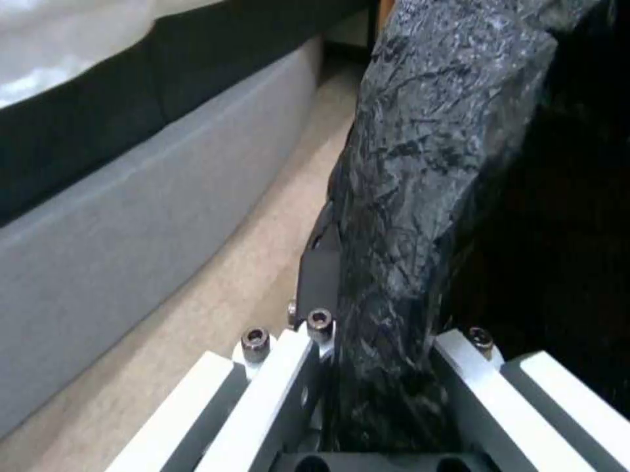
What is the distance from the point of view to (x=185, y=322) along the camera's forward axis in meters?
0.489

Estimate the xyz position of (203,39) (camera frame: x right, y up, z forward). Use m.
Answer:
(-0.168, 0.221, 0.472)

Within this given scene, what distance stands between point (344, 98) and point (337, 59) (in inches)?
12.93

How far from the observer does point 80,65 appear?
31.2cm

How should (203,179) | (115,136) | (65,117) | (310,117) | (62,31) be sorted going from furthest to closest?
(310,117), (203,179), (115,136), (65,117), (62,31)

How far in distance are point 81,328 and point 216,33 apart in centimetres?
36.4

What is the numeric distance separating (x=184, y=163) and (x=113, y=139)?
99mm

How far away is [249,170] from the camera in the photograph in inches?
24.66

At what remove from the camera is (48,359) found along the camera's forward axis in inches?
15.31

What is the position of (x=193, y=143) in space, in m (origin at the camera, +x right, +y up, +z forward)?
(-0.186, 0.109, 0.485)

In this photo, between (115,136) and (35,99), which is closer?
(35,99)

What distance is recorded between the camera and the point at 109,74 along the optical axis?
1.198ft

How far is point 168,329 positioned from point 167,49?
0.973 feet

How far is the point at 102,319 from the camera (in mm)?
430

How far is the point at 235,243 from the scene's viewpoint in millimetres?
601

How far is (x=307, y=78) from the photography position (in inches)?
34.34

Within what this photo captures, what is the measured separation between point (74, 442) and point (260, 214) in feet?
1.301

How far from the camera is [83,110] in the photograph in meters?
0.352

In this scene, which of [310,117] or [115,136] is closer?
[115,136]

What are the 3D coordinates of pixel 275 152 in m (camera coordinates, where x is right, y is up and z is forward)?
(-0.093, 0.144, 0.715)

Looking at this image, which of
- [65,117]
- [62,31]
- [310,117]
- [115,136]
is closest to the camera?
[62,31]

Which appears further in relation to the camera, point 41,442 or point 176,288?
point 176,288

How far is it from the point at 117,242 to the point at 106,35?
190mm
